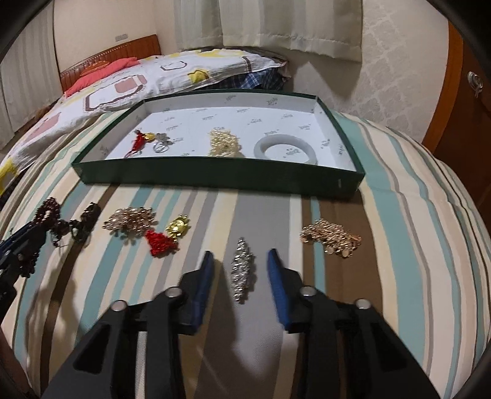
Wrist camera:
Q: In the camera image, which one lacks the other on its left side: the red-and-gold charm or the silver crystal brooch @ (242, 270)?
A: The red-and-gold charm.
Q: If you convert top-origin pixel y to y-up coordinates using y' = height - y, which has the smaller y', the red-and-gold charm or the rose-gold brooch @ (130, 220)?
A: The rose-gold brooch.
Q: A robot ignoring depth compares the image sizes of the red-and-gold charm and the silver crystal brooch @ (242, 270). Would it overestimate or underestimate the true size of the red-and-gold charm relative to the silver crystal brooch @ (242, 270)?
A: Underestimate.
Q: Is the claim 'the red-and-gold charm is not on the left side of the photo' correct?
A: No.
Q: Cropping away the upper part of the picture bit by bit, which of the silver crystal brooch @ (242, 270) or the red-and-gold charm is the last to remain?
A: The silver crystal brooch.
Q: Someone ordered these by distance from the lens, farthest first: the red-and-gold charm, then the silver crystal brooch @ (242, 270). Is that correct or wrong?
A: Correct.
